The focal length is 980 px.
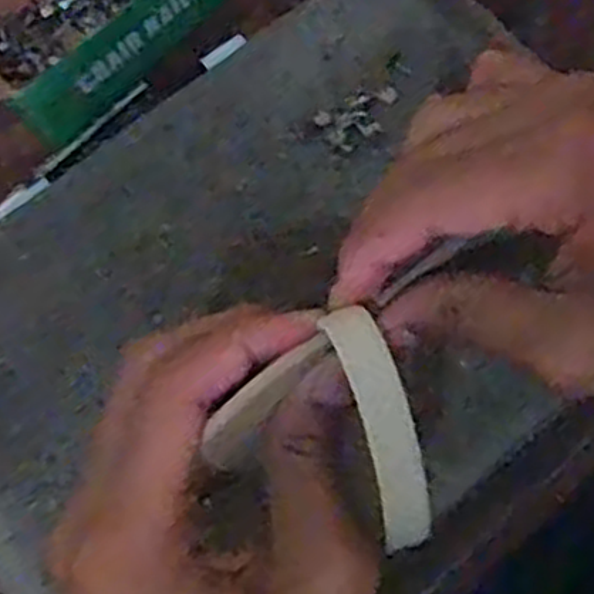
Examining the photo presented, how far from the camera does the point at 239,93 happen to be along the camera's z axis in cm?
43.6

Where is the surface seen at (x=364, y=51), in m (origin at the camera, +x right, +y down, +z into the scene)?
(0.030, -0.111, 0.434)

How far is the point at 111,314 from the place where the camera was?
0.417 metres

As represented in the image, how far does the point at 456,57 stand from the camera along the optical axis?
0.425m

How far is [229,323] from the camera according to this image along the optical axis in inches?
10.81

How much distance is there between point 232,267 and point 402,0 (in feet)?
0.483

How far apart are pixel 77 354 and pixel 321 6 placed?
18.5 cm

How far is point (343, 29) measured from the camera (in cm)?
43.9

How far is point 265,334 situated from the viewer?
0.268 m

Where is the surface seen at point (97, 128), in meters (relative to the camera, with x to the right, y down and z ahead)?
(-0.091, -0.079, 0.463)

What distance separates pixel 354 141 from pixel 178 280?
9.3 centimetres

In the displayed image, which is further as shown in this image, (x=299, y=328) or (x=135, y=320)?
(x=135, y=320)

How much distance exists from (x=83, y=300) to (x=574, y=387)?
0.236 metres

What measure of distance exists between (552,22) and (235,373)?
10.86 inches

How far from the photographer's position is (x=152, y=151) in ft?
1.446

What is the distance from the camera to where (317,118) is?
42.6 cm

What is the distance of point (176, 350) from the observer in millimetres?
273

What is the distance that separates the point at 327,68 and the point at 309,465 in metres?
0.221

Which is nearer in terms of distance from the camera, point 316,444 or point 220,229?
point 316,444

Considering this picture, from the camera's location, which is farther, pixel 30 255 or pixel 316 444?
pixel 30 255

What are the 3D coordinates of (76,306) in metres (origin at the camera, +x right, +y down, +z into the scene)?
(-0.089, 0.002, 0.424)
